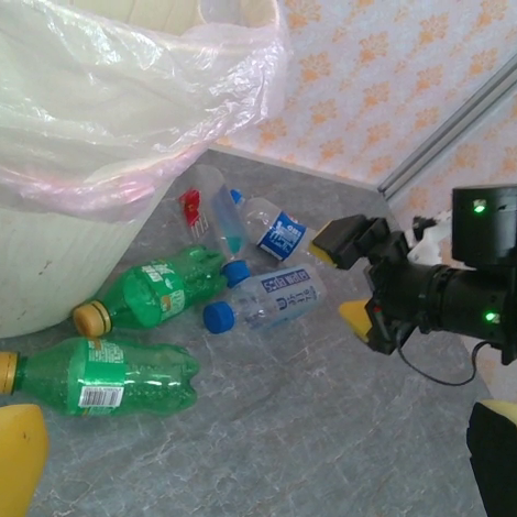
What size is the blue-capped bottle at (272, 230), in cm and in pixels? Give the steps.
True size ≈ 11.7 cm
Endpoints: (236, 205), (308, 254)
Size in pixels = sqrt((308 - 236)^2 + (254 - 205)^2) = 87 px
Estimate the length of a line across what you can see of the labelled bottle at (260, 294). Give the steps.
True size ≈ 5.9 cm
Endpoints: (256, 276), (270, 327)
Size in pixels = sqrt((270 - 256)^2 + (327 - 276)^2) = 53 px
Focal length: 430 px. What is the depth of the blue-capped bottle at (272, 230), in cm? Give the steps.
Distance = focal length * true size / size in pixels = 430 * 11.7 / 87 = 57.8 cm
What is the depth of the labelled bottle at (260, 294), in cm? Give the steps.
Distance = focal length * true size / size in pixels = 430 * 5.9 / 53 = 47.9 cm
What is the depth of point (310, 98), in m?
0.70
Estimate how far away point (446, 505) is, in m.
0.51
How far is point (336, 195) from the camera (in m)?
0.80
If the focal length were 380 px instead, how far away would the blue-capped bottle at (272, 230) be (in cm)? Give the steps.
Distance = focal length * true size / size in pixels = 380 * 11.7 / 87 = 51.1 cm
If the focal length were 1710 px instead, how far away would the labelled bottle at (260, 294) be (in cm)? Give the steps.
Distance = focal length * true size / size in pixels = 1710 * 5.9 / 53 = 190.4 cm
